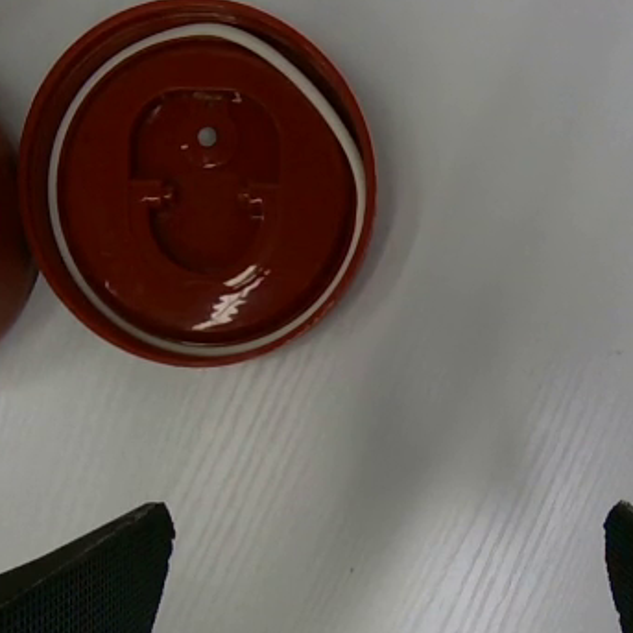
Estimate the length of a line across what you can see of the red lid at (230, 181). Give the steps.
Physical size ~ 11.5 cm
Opposite edges: (21, 181), (373, 181)
Apparent size = 373 - 21 = 352 px
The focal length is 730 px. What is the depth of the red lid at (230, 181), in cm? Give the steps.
Depth = focal length * physical size / apparent size = 730 * 11.5 / 352 = 23.8 cm
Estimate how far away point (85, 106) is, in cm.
23.4
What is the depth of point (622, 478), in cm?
25.5
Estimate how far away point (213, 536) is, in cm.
26.1
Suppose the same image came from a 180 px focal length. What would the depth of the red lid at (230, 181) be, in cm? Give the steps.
Depth = focal length * physical size / apparent size = 180 * 11.5 / 352 = 5.9 cm
